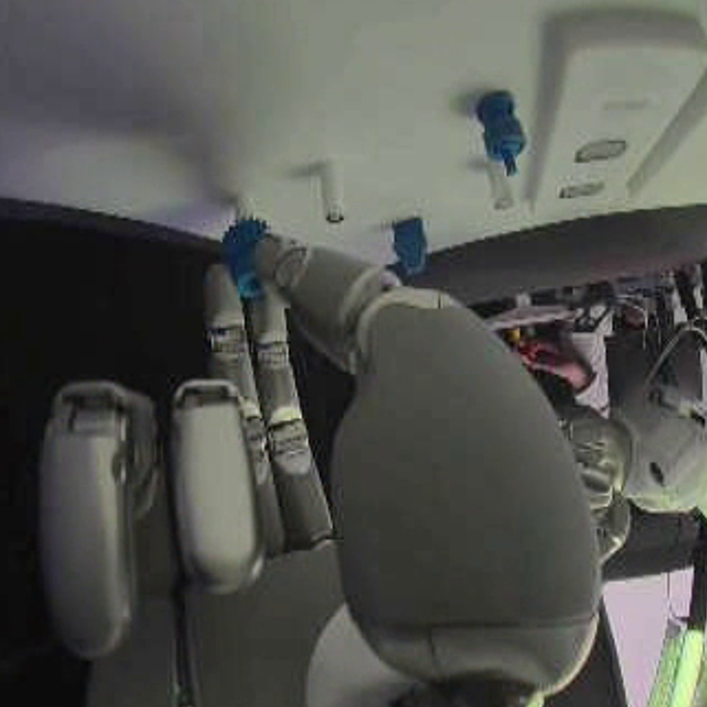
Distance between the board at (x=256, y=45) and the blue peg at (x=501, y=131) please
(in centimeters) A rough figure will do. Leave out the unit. 8
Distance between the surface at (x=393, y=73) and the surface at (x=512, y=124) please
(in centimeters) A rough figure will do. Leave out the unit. 4
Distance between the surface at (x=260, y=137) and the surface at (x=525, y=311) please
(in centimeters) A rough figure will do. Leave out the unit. 161
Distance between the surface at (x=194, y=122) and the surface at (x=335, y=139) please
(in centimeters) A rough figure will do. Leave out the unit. 5
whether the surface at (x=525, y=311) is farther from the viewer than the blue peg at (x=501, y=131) yes
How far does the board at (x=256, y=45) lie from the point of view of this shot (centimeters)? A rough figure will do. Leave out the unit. 6
